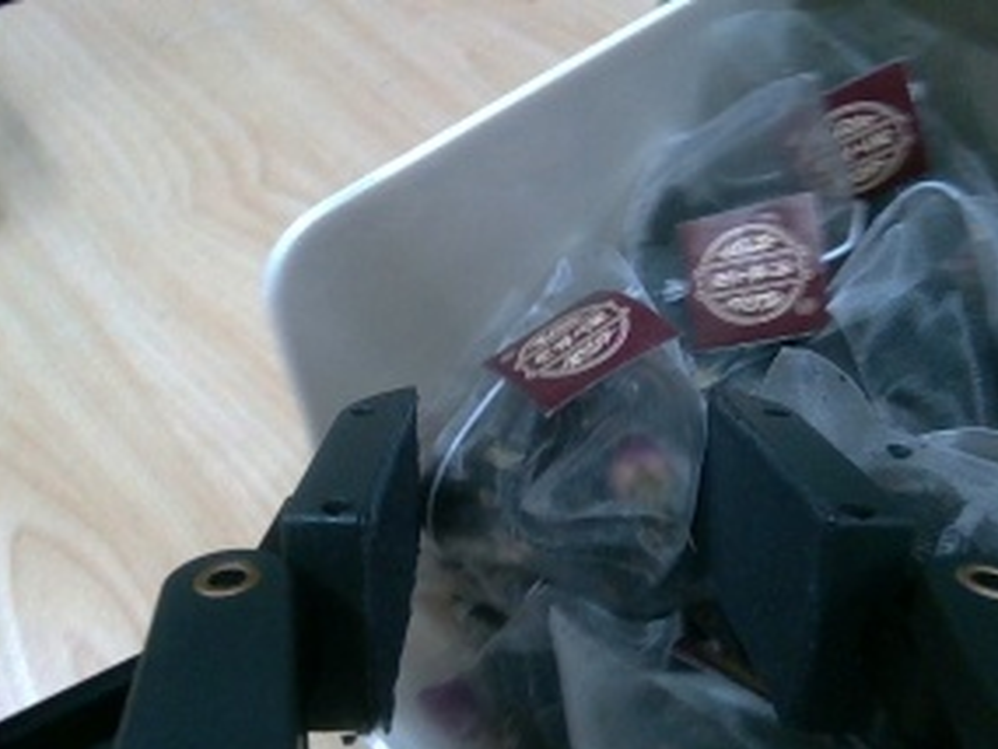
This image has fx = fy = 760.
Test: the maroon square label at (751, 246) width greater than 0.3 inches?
Yes.
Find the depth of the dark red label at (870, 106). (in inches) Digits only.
4.4
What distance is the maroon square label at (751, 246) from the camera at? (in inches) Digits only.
4.5
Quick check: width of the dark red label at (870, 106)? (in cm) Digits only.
1.3
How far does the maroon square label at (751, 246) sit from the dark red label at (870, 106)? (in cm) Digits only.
2.6
